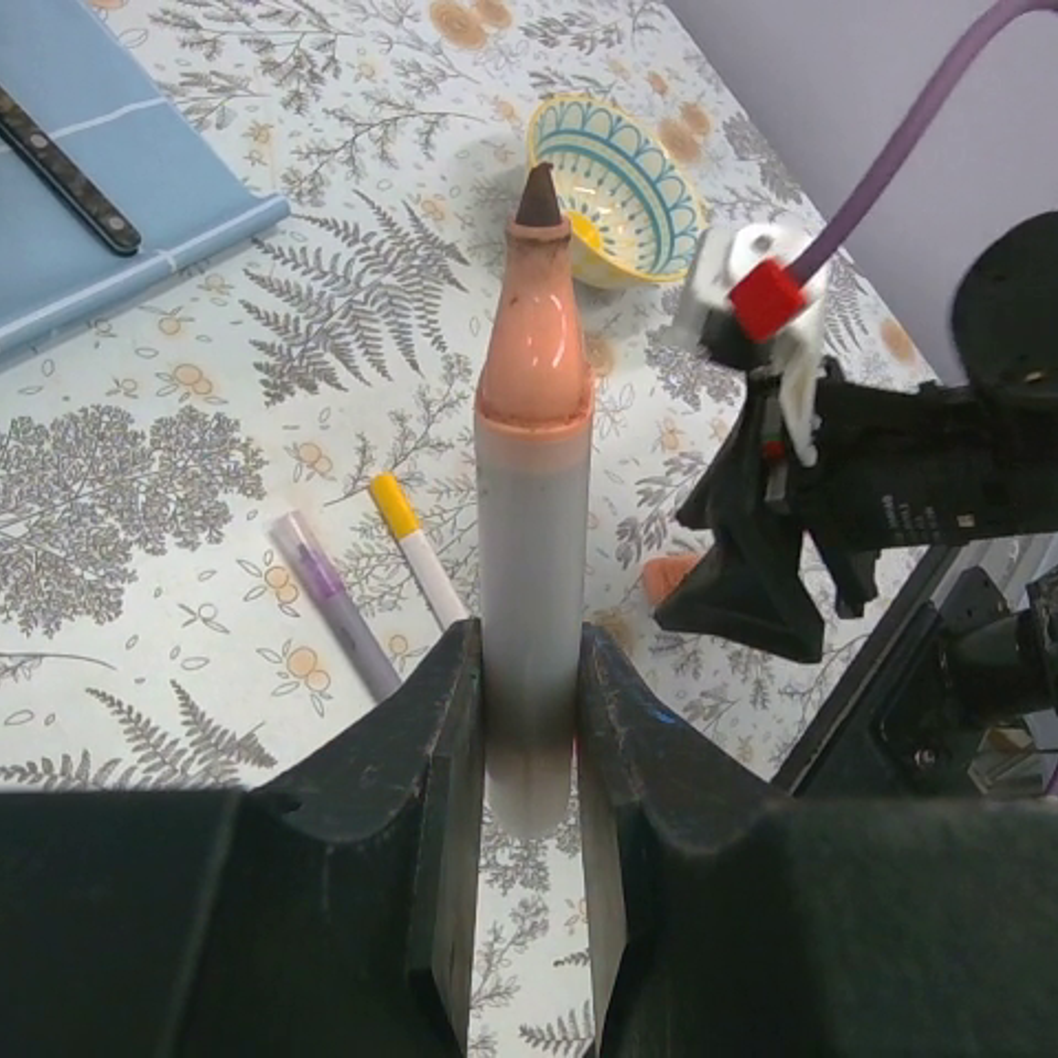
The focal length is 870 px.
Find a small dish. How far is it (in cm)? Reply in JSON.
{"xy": [631, 203], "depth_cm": 53.4}
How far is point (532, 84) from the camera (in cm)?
56.8
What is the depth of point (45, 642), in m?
0.301
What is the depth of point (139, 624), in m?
0.320
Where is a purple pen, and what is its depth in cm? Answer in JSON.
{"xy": [298, 545], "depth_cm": 35.5}
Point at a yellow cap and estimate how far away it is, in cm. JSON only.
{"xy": [386, 490], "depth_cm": 38.8}
